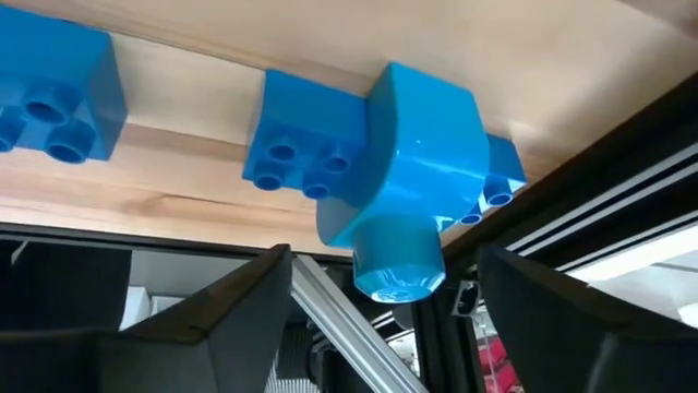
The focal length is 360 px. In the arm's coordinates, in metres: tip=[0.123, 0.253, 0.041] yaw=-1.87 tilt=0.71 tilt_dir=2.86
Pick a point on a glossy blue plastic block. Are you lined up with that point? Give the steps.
Glossy blue plastic block: at (409, 179)
Going straight down, the gripper lands at: (390, 257)
Gap right in the image ≈ 0.003 m
Gap up in the image ≈ 0.025 m
Image right, in the arm's axes = (cos(yaw), sin(yaw)) = (cos(-1.87), sin(-1.87)) = (-0.295, -0.956)
Image up, in the arm's axes = (-sin(yaw), cos(yaw)) = (0.956, -0.295)
Move = gap right × image right + gap up × image up = 0.003 × (-0.295, -0.956) + 0.025 × (0.956, -0.295) = (0.023, -0.010) m
Target = tip + move = (0.123, 0.253) + (0.023, -0.010) = (0.146, 0.243) m
Length of the move = √(0.023² + (-0.010)²) = 0.025 m
Lined up (within 0.02 m)? 0.025 ≥ 0.02, so no
